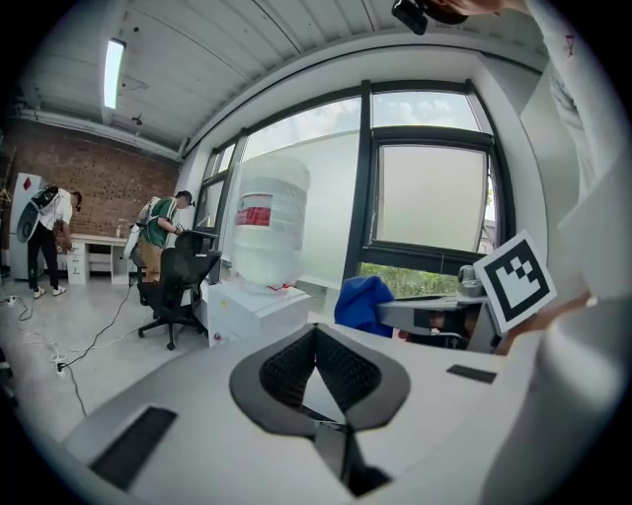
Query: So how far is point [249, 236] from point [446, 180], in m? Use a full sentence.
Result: The vector from point [249, 236] to point [446, 180] has a length of 1.136 metres.
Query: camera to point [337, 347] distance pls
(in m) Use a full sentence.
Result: In camera coordinates, point [337, 347] has a depth of 0.080 metres.
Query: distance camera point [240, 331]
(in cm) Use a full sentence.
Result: Point [240, 331] appears at a camera distance of 38.4 centimetres.
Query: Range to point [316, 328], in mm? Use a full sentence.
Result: The estimated depth of point [316, 328] from the camera is 98 millimetres.
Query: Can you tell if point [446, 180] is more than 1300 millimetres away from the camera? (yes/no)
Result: No.
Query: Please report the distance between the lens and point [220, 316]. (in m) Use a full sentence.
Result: From the viewpoint of this photo, point [220, 316] is 0.432 metres away.
